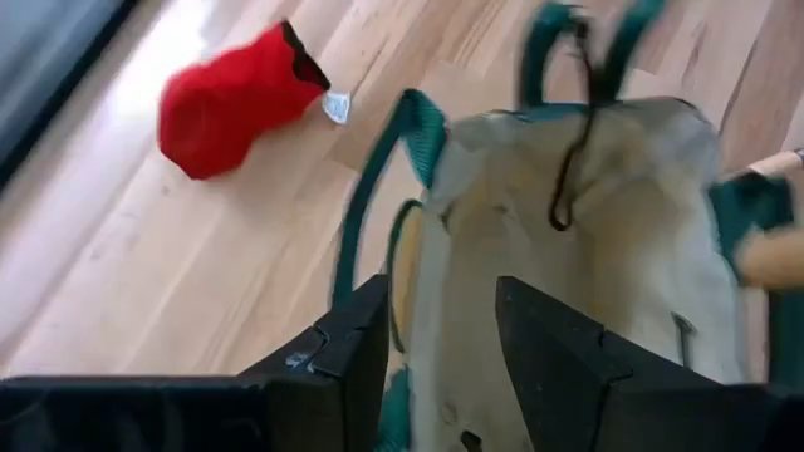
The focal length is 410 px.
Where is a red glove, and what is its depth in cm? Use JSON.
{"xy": [241, 94], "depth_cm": 28.2}
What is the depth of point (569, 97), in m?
0.324
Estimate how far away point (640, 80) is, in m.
0.324
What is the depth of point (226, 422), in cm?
3.5
